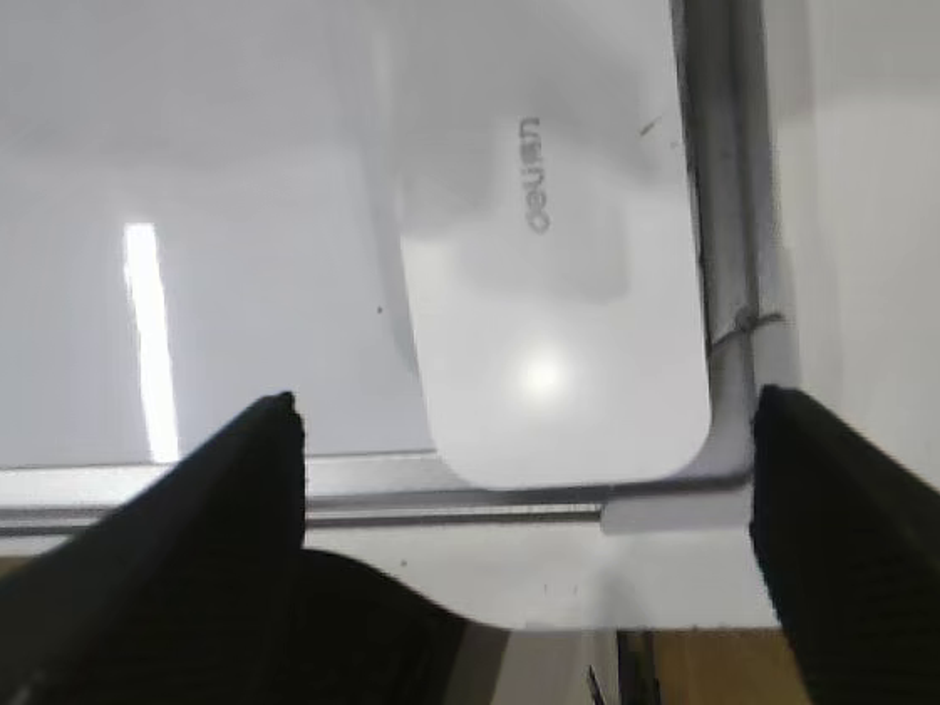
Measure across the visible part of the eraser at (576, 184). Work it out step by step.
True size ≈ 6.0 cm
Edges: (395, 203), (683, 174)
Size in pixels = sqrt((683 - 395)^2 + (203 - 174)^2) = 289 px
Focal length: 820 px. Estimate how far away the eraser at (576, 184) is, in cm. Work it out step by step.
Depth = focal length * true size / size in pixels = 820 * 6.0 / 289 = 17.0 cm
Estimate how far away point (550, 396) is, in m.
0.17
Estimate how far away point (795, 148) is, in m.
0.20
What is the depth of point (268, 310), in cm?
21.3
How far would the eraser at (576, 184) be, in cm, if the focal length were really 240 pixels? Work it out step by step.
Depth = focal length * true size / size in pixels = 240 * 6.0 / 289 = 5.0 cm
